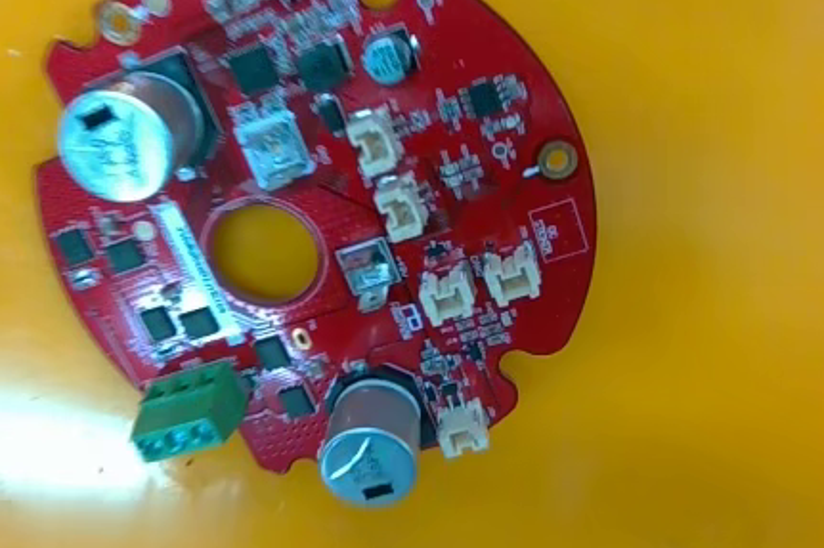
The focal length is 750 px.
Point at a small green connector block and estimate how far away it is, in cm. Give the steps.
Pixel: (213, 401)
Opposite edges: (132, 428), (248, 393)
Apparent span = √((248 − 132)² + (428 − 393)²) = 121 px
Actual span ≈ 2.0 cm
Depth = focal length × actual span ÷ apparent span = 750 × 2.0 ÷ 121 = 12.4 cm
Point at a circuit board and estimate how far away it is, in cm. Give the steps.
Pixel: (442, 193)
Opposite edges: (45, 227), (588, 167)
Apparent span = √((588 − 45)² + (227 − 167)²) = 546 px
Actual span ≈ 8.9 cm
Depth = focal length × actual span ÷ apparent span = 750 × 8.9 ÷ 546 = 12.2 cm
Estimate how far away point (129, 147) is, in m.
0.10
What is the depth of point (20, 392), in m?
0.14
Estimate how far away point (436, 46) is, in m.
0.11
